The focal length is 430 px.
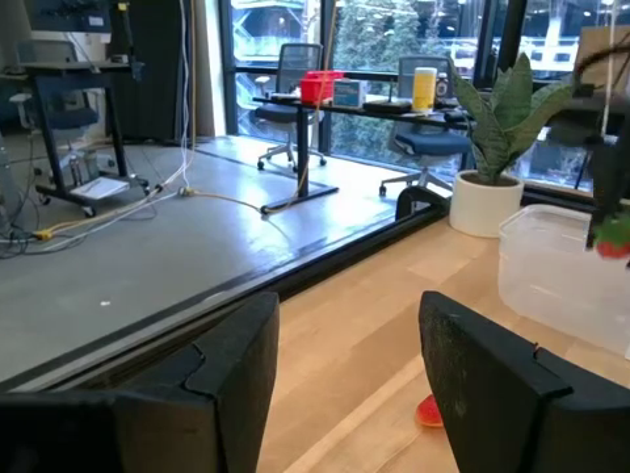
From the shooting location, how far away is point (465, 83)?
1.849 ft

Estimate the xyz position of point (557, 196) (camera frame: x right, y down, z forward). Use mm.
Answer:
(430, -71, 752)

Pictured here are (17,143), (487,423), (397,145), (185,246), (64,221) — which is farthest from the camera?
(17,143)

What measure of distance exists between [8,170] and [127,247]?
1005mm

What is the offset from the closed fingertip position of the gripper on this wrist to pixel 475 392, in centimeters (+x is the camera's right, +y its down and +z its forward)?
(1.9, 0.8, -3.3)

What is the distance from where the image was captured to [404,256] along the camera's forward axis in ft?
1.789

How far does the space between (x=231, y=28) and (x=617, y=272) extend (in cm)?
494.1

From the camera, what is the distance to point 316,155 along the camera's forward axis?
14.039 feet

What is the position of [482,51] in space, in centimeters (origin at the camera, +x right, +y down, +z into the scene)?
(126.4, -139.3, 320.5)

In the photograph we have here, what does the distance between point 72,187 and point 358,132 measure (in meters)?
2.479

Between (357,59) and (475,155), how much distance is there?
11.782ft

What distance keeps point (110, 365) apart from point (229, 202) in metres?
2.978

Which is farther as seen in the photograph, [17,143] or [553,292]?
[17,143]

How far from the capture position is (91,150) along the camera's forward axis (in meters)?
3.594

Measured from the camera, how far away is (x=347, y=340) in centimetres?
38.3

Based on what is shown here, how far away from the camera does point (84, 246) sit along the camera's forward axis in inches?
100.15

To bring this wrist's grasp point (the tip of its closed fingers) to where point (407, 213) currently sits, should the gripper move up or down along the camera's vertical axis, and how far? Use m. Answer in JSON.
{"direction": "up", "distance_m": 0.058}

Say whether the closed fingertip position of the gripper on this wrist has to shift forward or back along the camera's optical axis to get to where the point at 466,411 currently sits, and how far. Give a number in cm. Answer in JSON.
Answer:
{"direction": "back", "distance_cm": 2.9}

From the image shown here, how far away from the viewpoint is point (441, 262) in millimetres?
531

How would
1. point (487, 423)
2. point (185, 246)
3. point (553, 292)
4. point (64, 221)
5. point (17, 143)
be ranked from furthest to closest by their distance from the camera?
point (17, 143)
point (64, 221)
point (185, 246)
point (553, 292)
point (487, 423)

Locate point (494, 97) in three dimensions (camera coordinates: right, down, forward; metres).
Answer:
(0.241, -0.186, 0.571)

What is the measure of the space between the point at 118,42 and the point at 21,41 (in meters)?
0.588

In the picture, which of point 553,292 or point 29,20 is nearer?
point 553,292

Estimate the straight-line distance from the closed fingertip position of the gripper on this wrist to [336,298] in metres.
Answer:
0.342

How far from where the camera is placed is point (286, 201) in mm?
3220

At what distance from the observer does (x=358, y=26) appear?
12.389 ft
